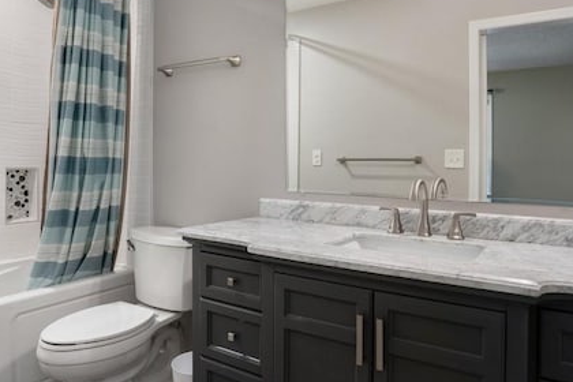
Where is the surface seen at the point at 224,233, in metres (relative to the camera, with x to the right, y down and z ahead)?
(-0.22, 0.15, 1.54)

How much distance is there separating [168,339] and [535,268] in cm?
181

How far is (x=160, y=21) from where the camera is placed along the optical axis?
2.47 m

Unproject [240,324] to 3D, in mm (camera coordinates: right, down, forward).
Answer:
(-156, 460, 1491)

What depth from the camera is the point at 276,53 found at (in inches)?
78.3

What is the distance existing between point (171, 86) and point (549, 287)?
7.04ft

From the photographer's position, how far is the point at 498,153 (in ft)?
4.81

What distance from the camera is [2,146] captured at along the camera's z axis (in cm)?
264

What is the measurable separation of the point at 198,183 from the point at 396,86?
1.22m

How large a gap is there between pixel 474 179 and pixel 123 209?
6.21 ft

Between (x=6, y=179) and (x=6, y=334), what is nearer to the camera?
(x=6, y=334)

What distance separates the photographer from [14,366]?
6.53 feet

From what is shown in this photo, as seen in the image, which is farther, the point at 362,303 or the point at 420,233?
the point at 420,233

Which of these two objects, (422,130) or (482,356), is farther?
(422,130)

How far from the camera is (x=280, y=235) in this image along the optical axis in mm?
1542

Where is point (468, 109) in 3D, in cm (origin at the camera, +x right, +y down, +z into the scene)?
(68, -31, 151)

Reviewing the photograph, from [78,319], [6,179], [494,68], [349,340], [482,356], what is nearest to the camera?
[482,356]

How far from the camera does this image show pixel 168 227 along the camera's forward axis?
8.05ft

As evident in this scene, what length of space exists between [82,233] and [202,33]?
1261 mm

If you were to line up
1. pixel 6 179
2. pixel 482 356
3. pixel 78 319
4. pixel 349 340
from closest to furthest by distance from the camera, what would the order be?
pixel 482 356 → pixel 349 340 → pixel 78 319 → pixel 6 179

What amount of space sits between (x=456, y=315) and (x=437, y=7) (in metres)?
1.14

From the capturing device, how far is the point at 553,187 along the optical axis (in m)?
1.38

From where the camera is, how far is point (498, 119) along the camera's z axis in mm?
1458
